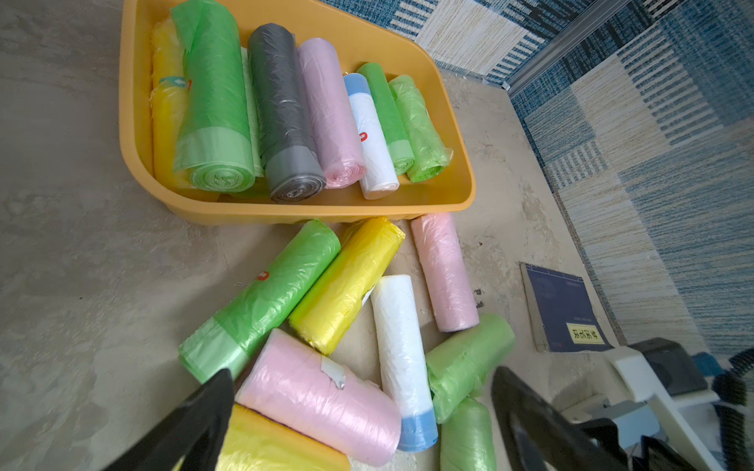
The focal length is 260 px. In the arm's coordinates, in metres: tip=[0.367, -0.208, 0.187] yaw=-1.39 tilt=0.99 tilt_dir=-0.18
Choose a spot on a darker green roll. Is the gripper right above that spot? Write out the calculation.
Darker green roll: pixel (265, 289)
Spot straight below the gripper: (286, 367)
Gap right in the image ~ -0.021 m
Gap up in the image ~ 0.053 m
Image right, in the arm's axes = (cos(yaw), sin(yaw)) = (cos(-1.39), sin(-1.39)) = (0.180, -0.984)
Image up, in the arm's axes = (-sin(yaw), cos(yaw)) = (0.984, 0.180)
Move = gap right * image right + gap up * image up = -0.021 * (0.180, -0.984) + 0.053 * (0.984, 0.180) = (0.048, 0.030) m
Goal = tip + move = (0.367, -0.208) + (0.048, 0.030) = (0.415, -0.178) m
Length of the move = sqrt(0.048**2 + 0.030**2) = 0.057 m
Lined up (within 0.02 m)? 0.057 >= 0.02, so no
